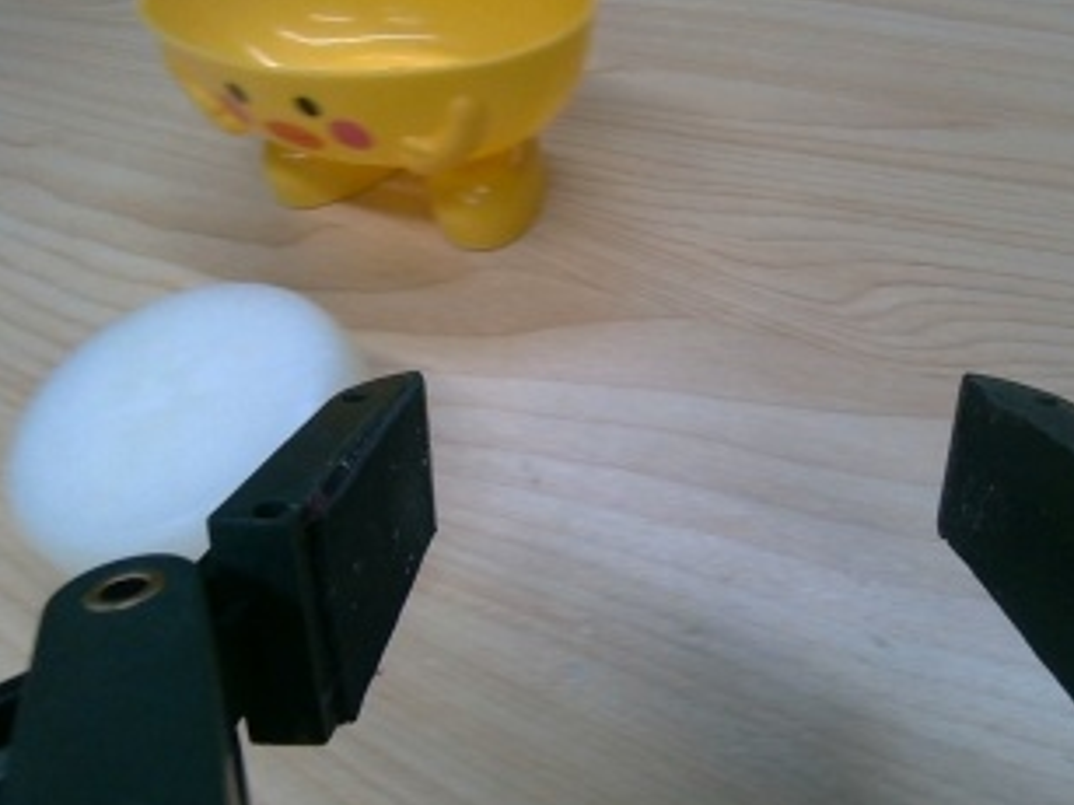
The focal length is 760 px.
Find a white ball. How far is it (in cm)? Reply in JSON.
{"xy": [187, 390], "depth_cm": 14.3}
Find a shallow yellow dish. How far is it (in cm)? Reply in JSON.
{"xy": [393, 71], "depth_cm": 15.8}
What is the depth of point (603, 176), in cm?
21.8
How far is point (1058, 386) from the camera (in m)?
0.163
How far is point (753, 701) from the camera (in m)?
0.132
